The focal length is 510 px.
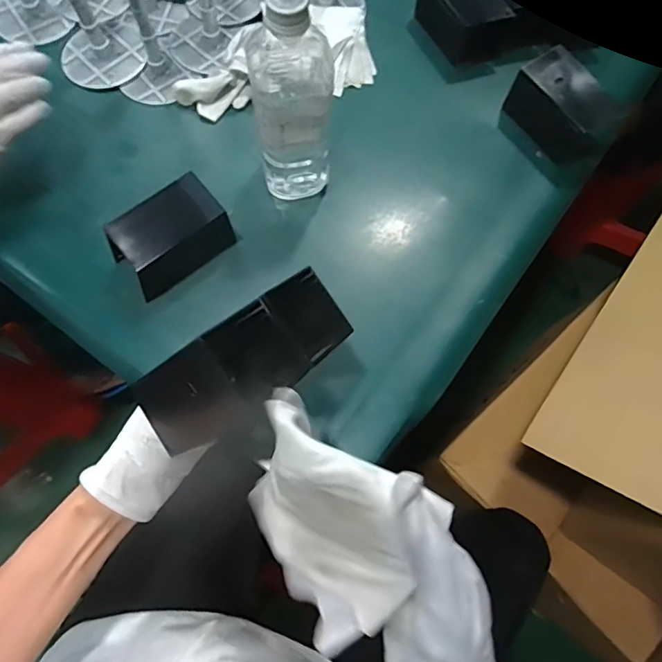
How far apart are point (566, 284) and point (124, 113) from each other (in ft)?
3.601

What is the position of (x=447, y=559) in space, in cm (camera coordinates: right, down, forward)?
(6.0, 11.9, 26.2)

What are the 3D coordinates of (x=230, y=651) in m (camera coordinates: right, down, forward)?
(-0.084, 0.270, 0.424)

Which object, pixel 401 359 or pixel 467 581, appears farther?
pixel 401 359

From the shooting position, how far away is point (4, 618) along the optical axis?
1.111ft

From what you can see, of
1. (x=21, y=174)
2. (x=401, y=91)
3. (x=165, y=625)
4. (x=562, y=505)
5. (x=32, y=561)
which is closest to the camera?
(x=32, y=561)

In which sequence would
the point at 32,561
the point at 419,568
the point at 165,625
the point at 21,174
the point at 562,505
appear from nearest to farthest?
the point at 419,568 → the point at 32,561 → the point at 165,625 → the point at 21,174 → the point at 562,505

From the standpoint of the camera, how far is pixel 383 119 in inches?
22.19

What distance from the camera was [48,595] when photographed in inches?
13.78

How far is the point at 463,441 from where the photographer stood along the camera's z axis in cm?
83.3

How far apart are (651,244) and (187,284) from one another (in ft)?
1.907

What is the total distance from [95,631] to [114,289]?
0.317m

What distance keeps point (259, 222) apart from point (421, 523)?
33.7 centimetres

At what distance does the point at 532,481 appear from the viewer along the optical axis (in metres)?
0.817

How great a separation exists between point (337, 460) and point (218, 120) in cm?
42.1

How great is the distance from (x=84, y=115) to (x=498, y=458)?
2.466ft

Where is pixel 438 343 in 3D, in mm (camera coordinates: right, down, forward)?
(102, 12, 478)

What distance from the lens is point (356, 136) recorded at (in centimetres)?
54.9

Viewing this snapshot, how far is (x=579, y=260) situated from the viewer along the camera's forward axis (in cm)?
124.8

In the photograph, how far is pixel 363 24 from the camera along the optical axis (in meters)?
0.591

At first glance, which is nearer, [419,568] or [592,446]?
[419,568]

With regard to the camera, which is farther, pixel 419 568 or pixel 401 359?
pixel 401 359

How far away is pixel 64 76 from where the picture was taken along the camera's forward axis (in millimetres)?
554
